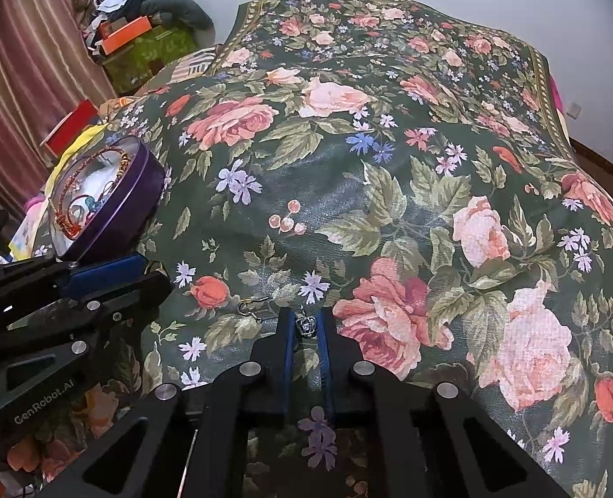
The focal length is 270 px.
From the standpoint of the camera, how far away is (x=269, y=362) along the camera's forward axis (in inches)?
3.33

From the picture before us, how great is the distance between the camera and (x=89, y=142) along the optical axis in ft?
0.76

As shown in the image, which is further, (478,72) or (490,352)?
(478,72)

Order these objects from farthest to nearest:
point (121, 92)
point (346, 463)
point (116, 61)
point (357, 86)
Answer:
point (121, 92)
point (116, 61)
point (357, 86)
point (346, 463)

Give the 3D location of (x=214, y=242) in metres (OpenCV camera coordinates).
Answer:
(-0.050, -0.004, 0.142)

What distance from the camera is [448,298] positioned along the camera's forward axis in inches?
4.36

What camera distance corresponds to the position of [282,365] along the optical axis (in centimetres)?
8.2

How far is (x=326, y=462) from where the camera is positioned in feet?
0.28

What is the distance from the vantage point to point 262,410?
64 mm

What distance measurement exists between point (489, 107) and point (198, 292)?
1.638ft

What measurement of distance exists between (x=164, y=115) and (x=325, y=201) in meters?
0.19

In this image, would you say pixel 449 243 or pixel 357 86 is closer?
pixel 449 243

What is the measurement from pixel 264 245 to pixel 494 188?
12.9 cm

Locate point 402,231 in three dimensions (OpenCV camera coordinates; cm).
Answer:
(4.6, -0.8, 12.4)

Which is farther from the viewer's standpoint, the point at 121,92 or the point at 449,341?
the point at 121,92

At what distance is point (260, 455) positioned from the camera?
91 mm

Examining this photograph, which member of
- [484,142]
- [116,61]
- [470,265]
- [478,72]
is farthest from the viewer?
[116,61]

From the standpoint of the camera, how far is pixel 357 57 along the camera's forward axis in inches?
10.54

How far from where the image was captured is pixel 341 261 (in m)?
0.13

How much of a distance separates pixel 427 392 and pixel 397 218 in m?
0.08

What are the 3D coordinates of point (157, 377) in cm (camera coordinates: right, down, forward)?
(-7.4, 6.4, 10.9)

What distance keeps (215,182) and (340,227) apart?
74 mm

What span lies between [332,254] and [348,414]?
77 millimetres
